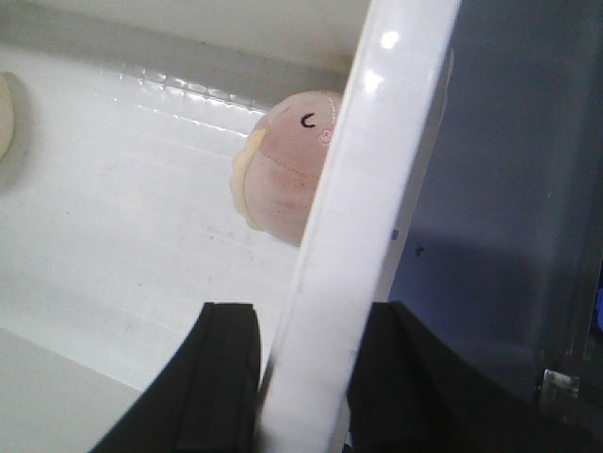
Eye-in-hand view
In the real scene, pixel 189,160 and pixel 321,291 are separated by 26.6 centimeters, point to point.
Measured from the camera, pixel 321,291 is 9.1 centimeters away.
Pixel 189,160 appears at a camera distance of 33.8 centimeters.
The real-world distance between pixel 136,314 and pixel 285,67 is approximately 20.8 centimeters.
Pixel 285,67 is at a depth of 31.7 centimeters.
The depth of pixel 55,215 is 36.4 centimeters.
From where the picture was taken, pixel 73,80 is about 36.0 centimeters away.
